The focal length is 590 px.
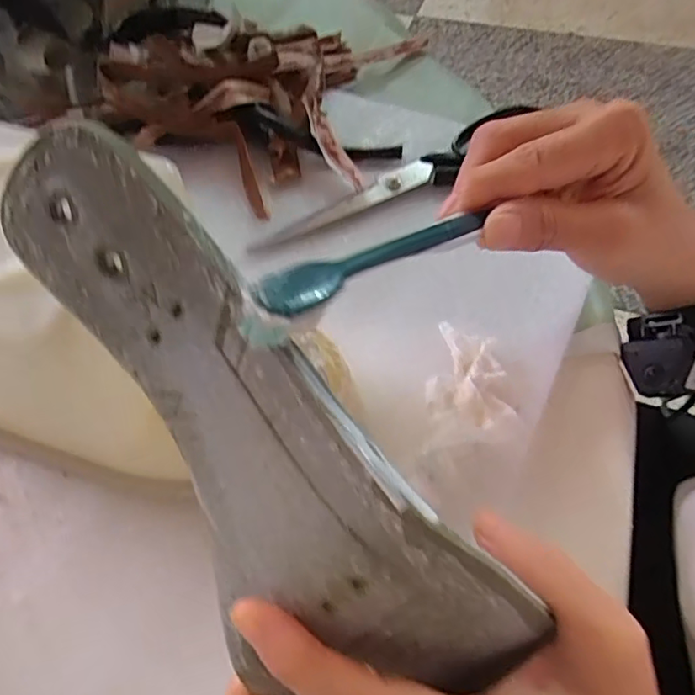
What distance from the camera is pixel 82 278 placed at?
0.604 feet

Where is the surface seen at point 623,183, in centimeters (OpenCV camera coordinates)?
(10.6, -6.3, 22.7)

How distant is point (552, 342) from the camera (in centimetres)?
30.9

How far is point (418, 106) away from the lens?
0.436 meters

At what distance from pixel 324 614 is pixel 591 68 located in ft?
5.916

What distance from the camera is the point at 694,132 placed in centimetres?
146.1

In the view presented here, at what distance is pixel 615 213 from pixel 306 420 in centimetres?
14.7

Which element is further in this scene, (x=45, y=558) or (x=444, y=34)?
(x=444, y=34)

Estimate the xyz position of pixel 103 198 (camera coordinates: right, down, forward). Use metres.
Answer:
(-0.072, -0.043, 0.174)

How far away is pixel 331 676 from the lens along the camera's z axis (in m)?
0.143

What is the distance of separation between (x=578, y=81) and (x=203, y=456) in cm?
172.5

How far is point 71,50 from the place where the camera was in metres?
0.396

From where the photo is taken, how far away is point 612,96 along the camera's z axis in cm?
155.6

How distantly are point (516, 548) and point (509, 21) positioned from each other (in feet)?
6.441

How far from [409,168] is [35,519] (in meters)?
0.288

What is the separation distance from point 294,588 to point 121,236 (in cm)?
11.2

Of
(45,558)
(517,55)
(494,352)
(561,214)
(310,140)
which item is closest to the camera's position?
(561,214)

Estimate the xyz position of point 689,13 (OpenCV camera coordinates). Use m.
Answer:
(1.025, -1.000, 1.778)

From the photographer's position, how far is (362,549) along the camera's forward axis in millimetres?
144

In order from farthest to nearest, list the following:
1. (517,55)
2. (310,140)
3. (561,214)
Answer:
1. (517,55)
2. (310,140)
3. (561,214)

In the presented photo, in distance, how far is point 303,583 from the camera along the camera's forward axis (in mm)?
150

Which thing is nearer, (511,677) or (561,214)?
(511,677)

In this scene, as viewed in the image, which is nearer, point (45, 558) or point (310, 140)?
point (45, 558)
